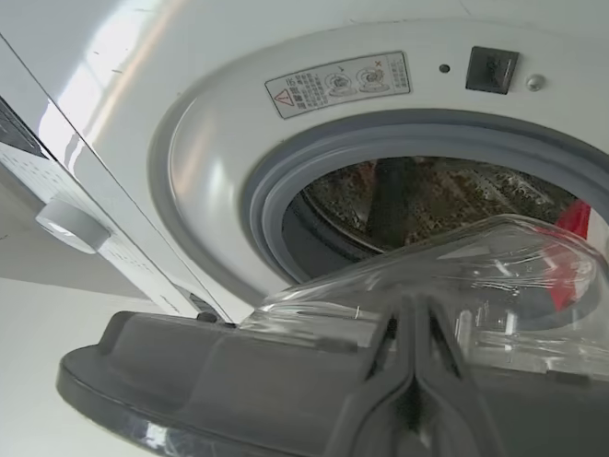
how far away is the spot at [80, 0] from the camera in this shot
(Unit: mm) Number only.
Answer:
232
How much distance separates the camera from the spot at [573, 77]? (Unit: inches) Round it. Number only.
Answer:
8
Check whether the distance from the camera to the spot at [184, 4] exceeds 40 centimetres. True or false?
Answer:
False.
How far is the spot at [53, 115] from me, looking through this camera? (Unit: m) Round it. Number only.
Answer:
0.32
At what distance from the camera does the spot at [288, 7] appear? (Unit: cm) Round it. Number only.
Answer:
20
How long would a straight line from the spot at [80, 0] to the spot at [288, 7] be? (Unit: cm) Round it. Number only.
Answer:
10
